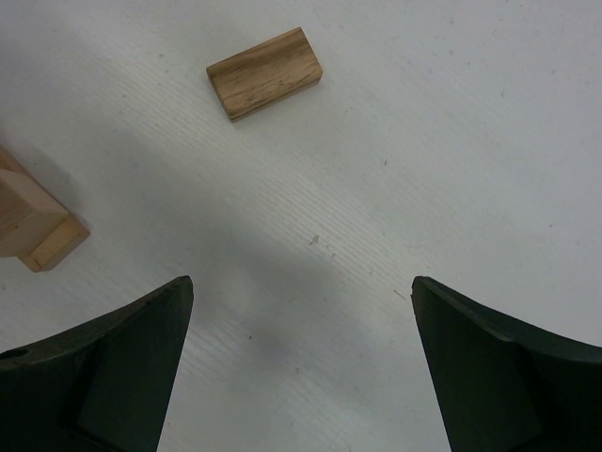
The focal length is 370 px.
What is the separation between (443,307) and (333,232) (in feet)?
0.371

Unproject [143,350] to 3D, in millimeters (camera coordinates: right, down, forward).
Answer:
(-46, 33, 103)

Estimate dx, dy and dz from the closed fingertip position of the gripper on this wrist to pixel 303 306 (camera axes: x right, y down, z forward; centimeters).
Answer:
(-0.2, 2.6, 7.1)

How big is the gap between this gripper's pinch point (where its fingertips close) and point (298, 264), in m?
0.071

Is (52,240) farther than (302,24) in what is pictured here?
No

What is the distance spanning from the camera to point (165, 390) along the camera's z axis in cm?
11.9

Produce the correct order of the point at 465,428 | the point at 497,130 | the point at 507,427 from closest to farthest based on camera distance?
the point at 507,427, the point at 465,428, the point at 497,130

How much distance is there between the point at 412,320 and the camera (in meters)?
0.229

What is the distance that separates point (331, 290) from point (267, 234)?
0.166 ft

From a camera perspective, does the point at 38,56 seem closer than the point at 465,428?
No

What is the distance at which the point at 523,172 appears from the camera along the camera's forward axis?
0.240m

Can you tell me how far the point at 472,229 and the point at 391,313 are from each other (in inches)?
2.94

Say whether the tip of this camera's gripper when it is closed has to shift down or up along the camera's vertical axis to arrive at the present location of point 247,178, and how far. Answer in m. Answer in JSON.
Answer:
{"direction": "up", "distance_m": 0.049}

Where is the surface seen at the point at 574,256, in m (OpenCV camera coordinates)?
(0.178, 0.016, 0.244)

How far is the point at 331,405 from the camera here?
221 mm

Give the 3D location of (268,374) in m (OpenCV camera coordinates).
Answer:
(-0.024, 0.083, 0.217)

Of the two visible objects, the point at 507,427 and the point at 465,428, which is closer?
the point at 507,427

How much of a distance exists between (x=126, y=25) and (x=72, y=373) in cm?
20.8

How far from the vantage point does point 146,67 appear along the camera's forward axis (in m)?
0.210

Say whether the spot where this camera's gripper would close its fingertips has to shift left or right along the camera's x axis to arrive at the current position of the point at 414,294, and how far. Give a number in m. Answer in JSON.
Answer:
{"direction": "right", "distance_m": 0.044}

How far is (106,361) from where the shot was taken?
0.276 feet

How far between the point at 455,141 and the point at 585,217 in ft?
0.343

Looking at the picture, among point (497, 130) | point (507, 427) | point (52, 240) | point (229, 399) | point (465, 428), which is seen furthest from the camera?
point (497, 130)

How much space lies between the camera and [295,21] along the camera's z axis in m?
0.223

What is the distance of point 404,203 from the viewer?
23.0cm

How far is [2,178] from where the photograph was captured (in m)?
0.161

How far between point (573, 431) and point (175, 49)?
23.9cm
